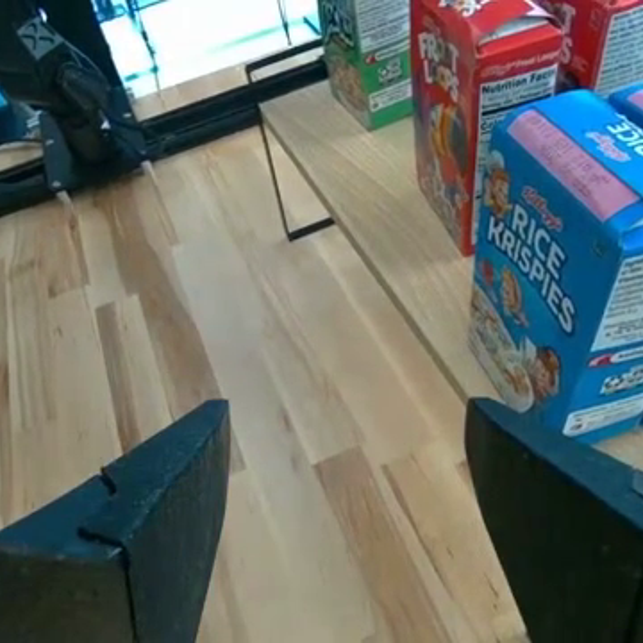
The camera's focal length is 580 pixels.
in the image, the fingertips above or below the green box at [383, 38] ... Below.
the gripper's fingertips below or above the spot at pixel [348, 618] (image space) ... Above.
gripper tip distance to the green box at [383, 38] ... 13 in.
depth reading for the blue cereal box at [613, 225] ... 6 in.
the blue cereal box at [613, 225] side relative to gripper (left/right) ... Right.
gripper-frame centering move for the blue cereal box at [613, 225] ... 3 in right / 1 in up.
